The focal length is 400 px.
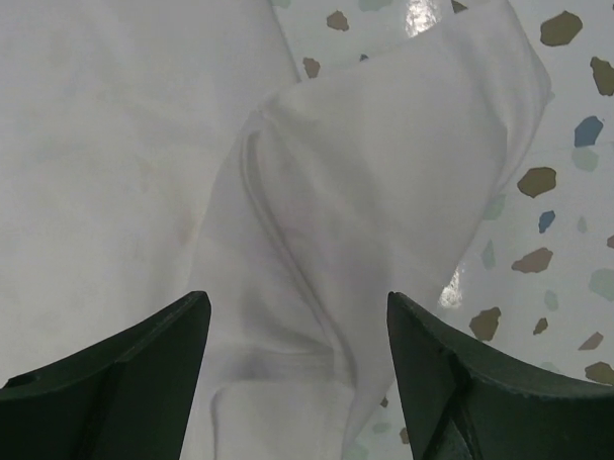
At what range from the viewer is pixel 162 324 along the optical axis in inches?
4.26

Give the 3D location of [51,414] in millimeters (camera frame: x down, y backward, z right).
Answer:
(28, -60, -39)

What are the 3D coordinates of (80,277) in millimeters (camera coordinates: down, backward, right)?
(26, -221, -126)

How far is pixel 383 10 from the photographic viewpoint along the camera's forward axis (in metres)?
0.19

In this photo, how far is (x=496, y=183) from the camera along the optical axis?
0.19 m

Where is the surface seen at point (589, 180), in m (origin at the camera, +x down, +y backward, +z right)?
(-0.024, -0.189, 0.139)

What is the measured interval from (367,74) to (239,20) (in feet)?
0.23

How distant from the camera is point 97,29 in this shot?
20.0 centimetres

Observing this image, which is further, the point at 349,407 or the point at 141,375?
the point at 349,407

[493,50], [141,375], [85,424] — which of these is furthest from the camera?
[493,50]

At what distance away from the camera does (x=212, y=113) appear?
0.20m

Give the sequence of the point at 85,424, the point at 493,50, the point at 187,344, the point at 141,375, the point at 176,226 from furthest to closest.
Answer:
the point at 176,226, the point at 493,50, the point at 187,344, the point at 141,375, the point at 85,424

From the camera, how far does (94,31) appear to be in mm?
200

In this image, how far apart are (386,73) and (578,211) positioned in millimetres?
117

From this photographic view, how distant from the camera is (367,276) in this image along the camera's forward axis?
7.90 inches

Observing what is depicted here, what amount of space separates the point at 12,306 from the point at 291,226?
17.0 cm

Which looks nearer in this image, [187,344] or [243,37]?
[187,344]

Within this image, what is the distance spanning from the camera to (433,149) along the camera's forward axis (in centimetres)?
18.9

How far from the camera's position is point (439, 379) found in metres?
0.09

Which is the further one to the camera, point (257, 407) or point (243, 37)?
point (257, 407)

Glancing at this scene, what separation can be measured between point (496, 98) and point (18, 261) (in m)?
0.27

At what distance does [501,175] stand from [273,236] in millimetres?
117

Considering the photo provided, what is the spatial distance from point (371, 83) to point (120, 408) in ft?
0.54
